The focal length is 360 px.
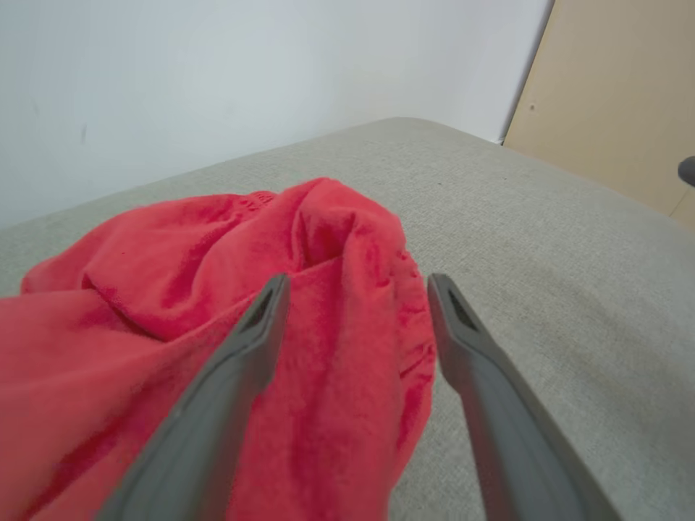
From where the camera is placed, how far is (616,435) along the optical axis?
178mm

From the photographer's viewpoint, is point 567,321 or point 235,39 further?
point 235,39

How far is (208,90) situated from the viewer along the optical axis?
0.451m

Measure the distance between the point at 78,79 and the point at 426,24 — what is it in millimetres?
606

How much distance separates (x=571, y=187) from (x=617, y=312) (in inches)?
8.19

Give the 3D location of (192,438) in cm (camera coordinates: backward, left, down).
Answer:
(-6.2, 2.7, 3.1)

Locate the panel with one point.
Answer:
[650, 94]

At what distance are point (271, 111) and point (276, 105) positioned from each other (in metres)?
0.012

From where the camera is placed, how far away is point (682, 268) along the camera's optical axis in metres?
0.303

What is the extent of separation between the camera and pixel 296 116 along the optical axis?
571 mm

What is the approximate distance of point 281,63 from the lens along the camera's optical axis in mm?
506

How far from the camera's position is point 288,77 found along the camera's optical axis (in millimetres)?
527

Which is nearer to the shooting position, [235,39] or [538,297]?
[538,297]

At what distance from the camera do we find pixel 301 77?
542 mm

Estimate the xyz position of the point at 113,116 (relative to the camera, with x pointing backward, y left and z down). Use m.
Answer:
(-0.385, 0.259, -0.159)

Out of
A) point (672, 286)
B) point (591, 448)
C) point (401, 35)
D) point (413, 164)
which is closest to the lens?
point (591, 448)

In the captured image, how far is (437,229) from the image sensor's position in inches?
10.92

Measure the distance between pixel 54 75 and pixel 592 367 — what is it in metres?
0.507
